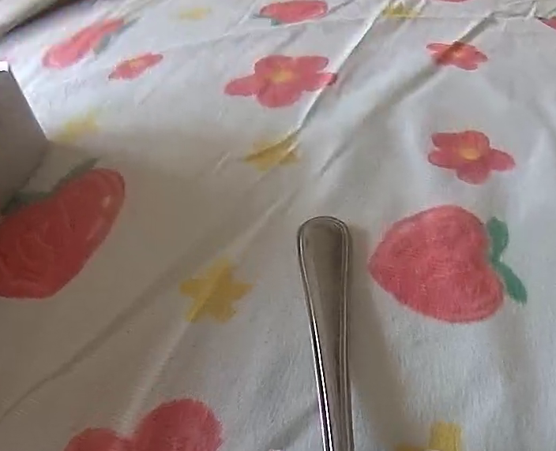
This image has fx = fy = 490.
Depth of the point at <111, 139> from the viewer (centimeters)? 24.3 cm
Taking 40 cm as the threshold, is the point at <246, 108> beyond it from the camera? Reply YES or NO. NO
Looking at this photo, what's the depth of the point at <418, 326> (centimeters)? 14.2 cm
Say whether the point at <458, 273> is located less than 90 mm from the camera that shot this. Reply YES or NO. NO
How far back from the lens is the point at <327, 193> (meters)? 0.187 m
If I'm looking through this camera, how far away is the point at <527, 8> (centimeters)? 30.5 cm
